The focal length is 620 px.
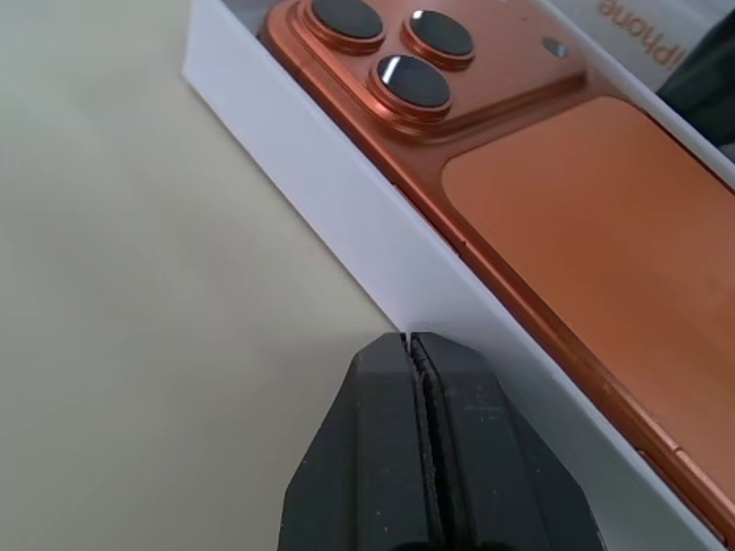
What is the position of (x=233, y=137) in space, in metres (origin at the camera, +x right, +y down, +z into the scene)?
(-0.027, -0.028, 0.125)

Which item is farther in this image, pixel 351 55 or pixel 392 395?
pixel 351 55

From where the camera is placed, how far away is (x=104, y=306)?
0.305 feet

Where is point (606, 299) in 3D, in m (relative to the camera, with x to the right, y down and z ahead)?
(0.038, 0.004, 0.098)

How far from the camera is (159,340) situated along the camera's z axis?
93 mm

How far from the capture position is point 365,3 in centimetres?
12.1

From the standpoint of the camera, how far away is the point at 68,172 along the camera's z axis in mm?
106

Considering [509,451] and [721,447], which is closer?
[509,451]

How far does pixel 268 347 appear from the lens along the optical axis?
0.325 feet

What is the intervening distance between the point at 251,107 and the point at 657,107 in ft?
0.32

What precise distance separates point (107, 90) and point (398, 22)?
59mm

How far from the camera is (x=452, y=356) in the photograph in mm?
80

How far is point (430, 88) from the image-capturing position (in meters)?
0.11

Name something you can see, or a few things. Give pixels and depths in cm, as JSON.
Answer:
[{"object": "white box", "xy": [318, 170], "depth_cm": 10.5}]

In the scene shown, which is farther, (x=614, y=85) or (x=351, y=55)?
(x=614, y=85)

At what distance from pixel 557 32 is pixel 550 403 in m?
0.10

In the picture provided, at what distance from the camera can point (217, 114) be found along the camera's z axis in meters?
0.12
